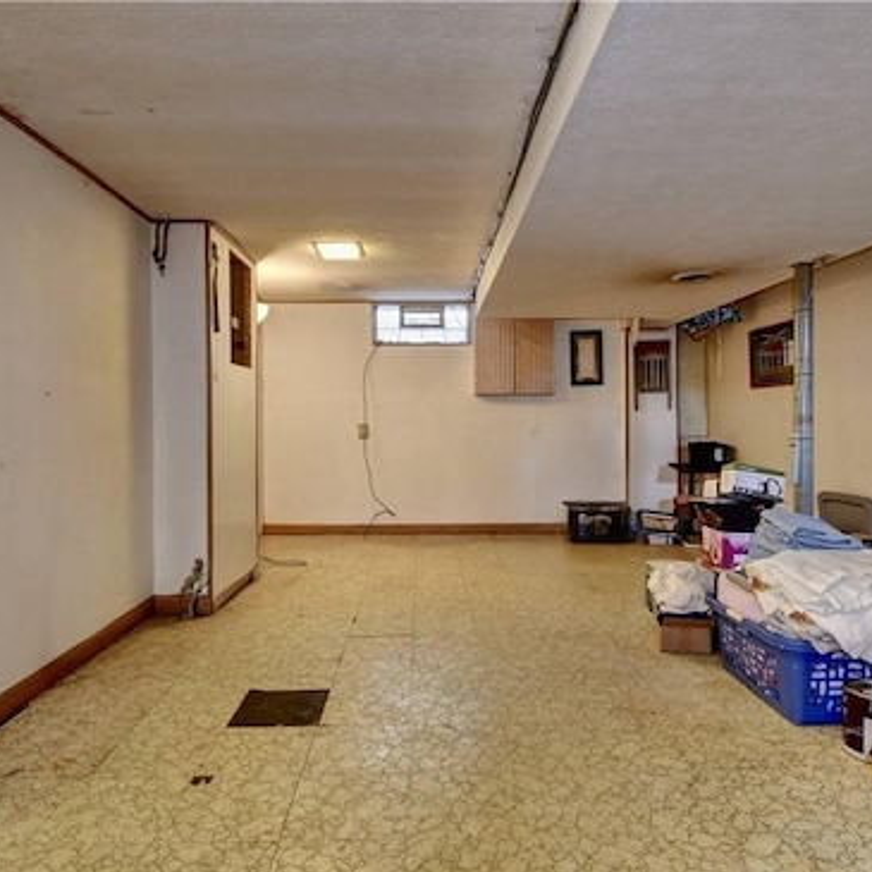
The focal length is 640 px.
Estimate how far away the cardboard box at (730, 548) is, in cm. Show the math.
Endpoints: (701, 543), (751, 543)
Actual size ~ 24.3 cm
Size in the image = 751 - 701 = 50 px
Distance = focal length * actual size / size in the image = 640 * 24.3 / 50 = 311.0 cm
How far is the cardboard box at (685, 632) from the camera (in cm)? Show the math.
Endpoints: (657, 635), (714, 635)
Actual size ~ 26.6 cm
Size in the image = 714 - 657 = 57 px
Distance = focal length * actual size / size in the image = 640 * 26.6 / 57 = 298.7 cm
